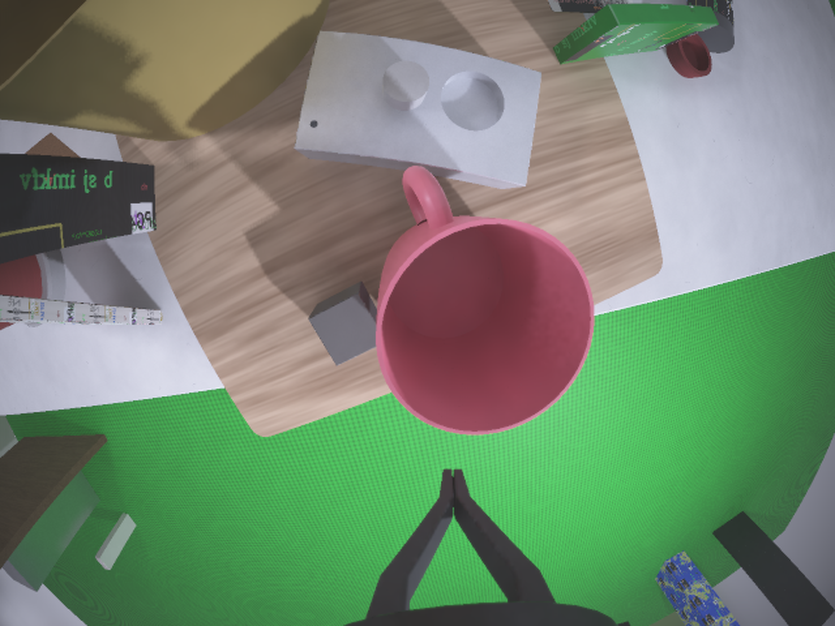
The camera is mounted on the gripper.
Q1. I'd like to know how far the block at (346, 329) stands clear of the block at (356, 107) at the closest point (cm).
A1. Approximately 7 cm.

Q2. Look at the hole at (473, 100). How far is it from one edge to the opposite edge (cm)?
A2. Approximately 3 cm.

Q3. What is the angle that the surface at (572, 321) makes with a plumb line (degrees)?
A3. Approximately 0°.

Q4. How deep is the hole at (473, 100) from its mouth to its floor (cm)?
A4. Approximately 1 cm.

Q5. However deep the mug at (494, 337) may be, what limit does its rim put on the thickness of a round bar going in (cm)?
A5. Approximately 8 cm.

